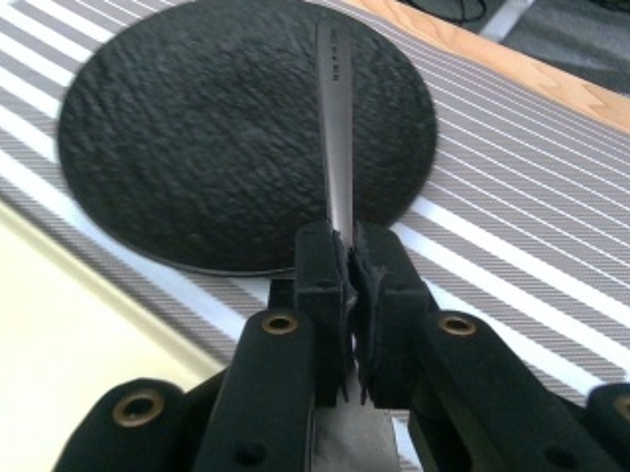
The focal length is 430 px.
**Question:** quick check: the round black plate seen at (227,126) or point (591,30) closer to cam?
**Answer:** the round black plate seen at (227,126)

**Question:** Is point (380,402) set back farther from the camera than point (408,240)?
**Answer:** no

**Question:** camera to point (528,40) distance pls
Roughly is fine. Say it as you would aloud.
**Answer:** one hundred thirty-seven centimetres

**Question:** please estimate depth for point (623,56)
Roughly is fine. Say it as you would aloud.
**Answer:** one hundred thirty-six centimetres

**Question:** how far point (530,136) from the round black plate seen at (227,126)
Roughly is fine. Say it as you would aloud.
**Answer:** nineteen centimetres

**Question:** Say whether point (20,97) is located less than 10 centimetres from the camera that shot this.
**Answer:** no

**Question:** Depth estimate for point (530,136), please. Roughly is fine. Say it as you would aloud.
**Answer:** twenty-eight centimetres

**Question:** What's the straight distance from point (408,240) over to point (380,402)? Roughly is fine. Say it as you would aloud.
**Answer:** sixteen centimetres

